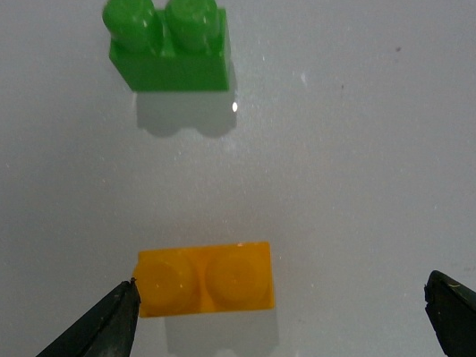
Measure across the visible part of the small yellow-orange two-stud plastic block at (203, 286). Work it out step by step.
True size ≈ 2.9 cm
Edges: (201, 247), (205, 313)
Apparent size = √((205 - 201)² + (313 - 247)²) = 66 px
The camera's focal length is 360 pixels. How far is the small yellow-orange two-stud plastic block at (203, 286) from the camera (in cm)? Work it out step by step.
Distance = focal length · true size / apparent size = 360 · 2.9 / 66 = 15.8 cm
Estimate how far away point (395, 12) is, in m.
0.251
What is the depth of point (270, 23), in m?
0.252
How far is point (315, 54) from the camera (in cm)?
24.6
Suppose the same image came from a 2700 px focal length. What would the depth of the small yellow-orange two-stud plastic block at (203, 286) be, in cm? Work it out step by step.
Distance = focal length · true size / apparent size = 2700 · 2.9 / 66 = 118.6 cm
